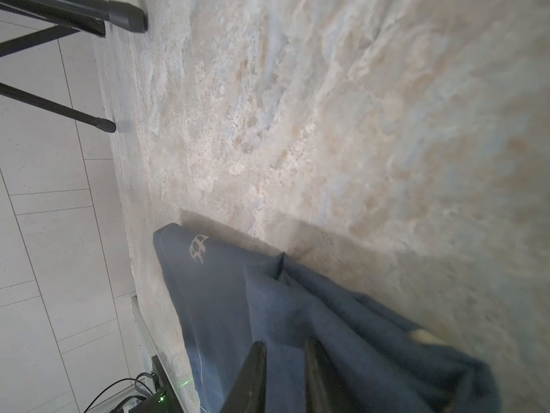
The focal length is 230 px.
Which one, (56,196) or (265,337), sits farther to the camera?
(56,196)

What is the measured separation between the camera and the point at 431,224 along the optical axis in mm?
69

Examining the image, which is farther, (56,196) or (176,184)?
(56,196)

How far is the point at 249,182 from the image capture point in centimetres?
14.3

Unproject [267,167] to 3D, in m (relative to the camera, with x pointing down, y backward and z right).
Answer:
(-0.019, -0.127, -0.004)

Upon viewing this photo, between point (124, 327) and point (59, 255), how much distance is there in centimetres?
25.6

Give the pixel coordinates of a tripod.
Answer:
(105, 125)

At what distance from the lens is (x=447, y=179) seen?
64mm

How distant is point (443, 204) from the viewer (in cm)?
6.6

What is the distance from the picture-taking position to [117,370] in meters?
0.691

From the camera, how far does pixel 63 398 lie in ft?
2.041

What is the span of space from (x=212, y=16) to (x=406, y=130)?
0.137 meters

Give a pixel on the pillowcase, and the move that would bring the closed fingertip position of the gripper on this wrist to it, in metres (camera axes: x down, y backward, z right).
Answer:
(215, 303), offset (0.017, -0.089, -0.052)

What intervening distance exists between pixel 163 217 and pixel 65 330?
55.4cm

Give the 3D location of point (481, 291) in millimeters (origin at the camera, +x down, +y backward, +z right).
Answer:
(22, -61, 58)

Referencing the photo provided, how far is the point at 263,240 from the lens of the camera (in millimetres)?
142

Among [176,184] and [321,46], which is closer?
[321,46]

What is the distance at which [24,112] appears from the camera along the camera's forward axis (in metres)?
0.496

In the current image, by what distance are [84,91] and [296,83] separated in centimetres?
64.3
